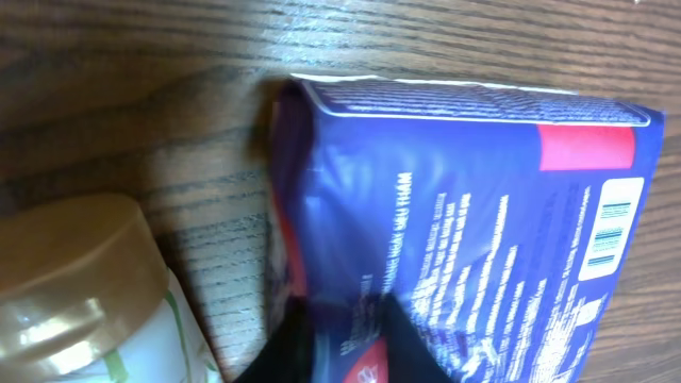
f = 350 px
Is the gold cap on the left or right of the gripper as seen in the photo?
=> left
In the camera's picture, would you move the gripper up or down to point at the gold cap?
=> up
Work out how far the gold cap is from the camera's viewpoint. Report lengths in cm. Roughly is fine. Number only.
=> 8
